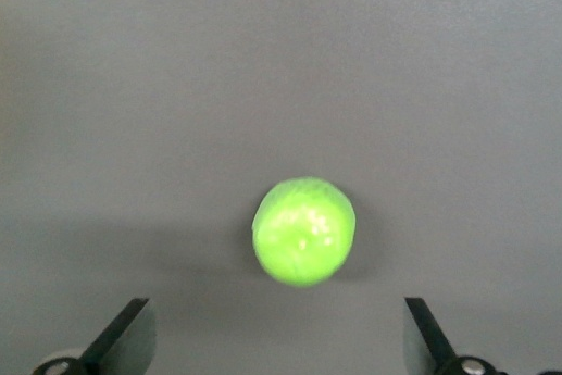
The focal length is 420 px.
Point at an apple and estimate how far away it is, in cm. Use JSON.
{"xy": [304, 232], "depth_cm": 27.5}
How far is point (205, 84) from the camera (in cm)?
32.9
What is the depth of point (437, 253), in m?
0.339
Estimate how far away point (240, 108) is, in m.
0.330
